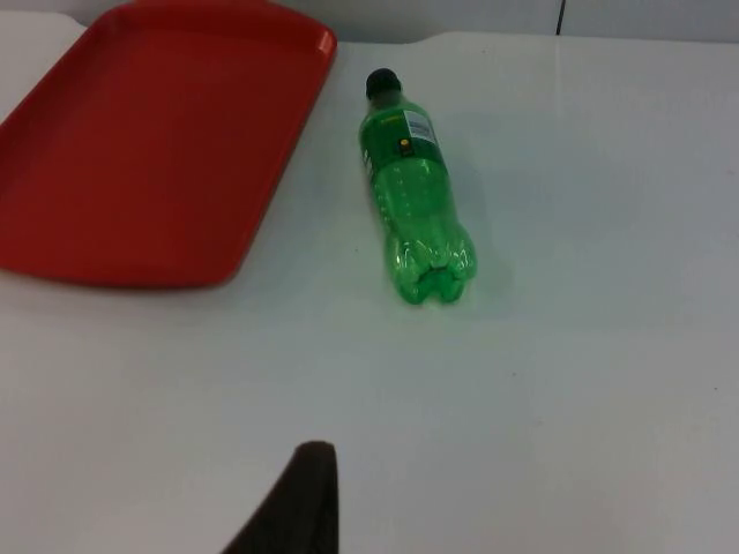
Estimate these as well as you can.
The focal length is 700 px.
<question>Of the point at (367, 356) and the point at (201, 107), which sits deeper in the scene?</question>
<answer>point at (201, 107)</answer>
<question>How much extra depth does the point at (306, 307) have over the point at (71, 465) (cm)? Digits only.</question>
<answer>7.2</answer>
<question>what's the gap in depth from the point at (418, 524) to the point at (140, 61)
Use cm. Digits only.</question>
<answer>30.0</answer>
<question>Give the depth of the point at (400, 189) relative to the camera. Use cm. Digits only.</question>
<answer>49.8</answer>
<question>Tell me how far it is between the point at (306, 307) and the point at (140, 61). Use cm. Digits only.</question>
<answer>35.7</answer>
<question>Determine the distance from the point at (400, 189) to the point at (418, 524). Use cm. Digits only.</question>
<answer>22.8</answer>
